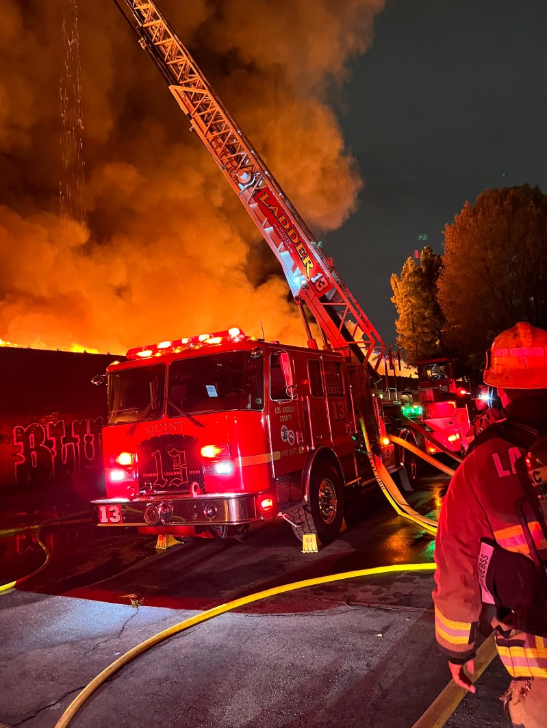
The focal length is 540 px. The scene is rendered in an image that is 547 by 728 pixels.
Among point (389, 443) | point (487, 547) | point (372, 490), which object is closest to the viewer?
point (487, 547)

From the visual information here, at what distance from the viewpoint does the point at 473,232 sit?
74.7ft

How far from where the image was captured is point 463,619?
159cm

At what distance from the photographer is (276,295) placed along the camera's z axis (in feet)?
55.4

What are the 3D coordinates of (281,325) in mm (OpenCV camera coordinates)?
(221, -1039, 14446)

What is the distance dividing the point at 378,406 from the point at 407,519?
1.85m

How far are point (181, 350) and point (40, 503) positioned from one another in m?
6.51

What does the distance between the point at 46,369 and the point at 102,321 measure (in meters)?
5.93

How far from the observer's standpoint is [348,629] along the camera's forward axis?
13.1ft

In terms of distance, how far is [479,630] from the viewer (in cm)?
169

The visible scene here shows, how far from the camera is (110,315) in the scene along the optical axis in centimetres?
1726

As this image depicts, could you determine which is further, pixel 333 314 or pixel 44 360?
pixel 44 360

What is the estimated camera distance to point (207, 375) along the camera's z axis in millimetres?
5886

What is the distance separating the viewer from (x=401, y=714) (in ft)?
9.43

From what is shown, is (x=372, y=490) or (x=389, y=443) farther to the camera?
(x=372, y=490)

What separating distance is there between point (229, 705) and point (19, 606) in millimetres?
3122

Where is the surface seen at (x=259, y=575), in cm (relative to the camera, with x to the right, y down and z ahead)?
(-15, 216, 548)

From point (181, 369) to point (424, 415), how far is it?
615 cm

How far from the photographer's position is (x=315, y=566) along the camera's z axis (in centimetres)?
558

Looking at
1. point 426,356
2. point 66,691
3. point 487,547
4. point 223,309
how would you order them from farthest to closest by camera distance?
1. point 426,356
2. point 223,309
3. point 66,691
4. point 487,547

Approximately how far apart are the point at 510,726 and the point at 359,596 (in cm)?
208

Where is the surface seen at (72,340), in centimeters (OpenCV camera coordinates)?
(-594, -70, 1593)

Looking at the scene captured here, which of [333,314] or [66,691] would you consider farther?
[333,314]
